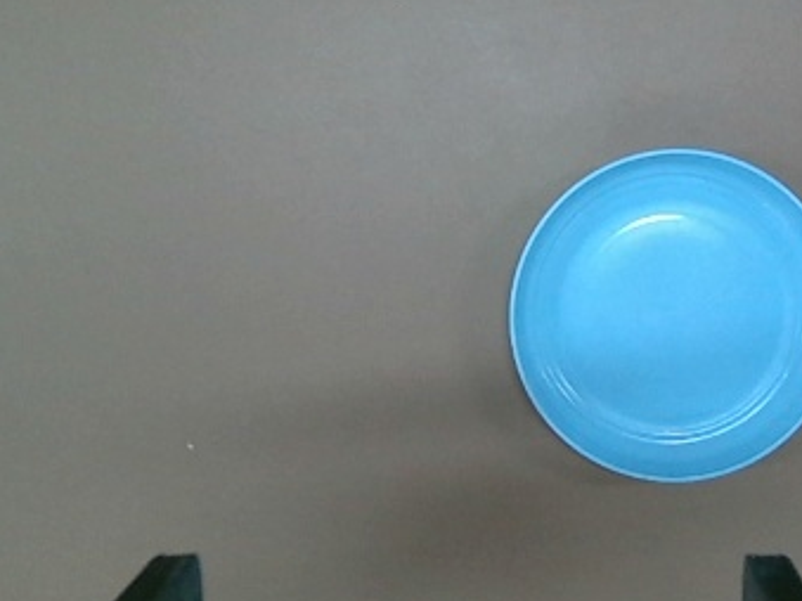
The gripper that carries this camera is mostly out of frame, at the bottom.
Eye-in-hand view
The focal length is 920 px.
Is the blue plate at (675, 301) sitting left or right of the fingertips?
Pretty sure it's right.
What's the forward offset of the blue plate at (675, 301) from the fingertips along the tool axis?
0.394 metres in the pointing direction.
